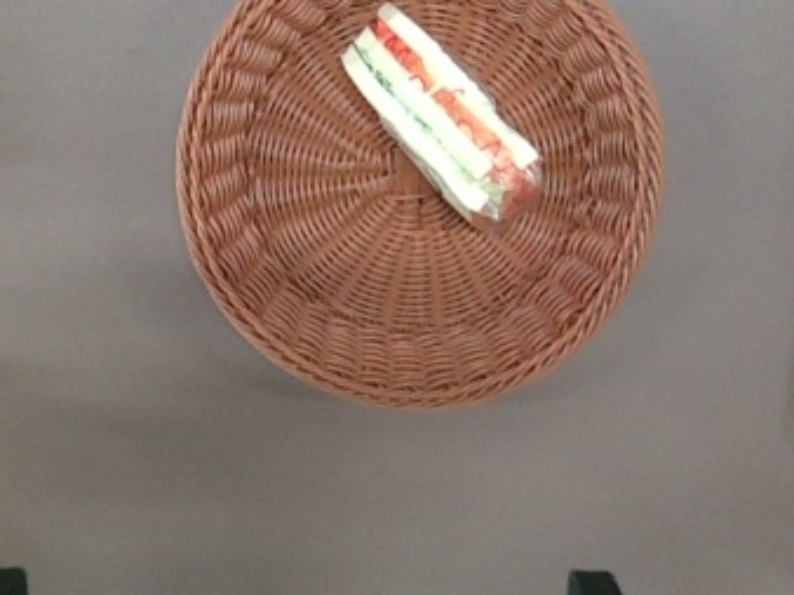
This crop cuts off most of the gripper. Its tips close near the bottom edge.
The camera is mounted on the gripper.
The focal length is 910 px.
In the left-right direction, how far is the basket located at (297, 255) from the fingers?
a. left 0.04 m b. right 0.04 m
a
how far r the fingers from the sandwich
a. 0.60 m b. 0.22 m c. 0.37 m d. 0.99 m
c
Moving forward 0.6 m along where it's aimed, does the hand stay short of the basket?
a. Yes b. No
b
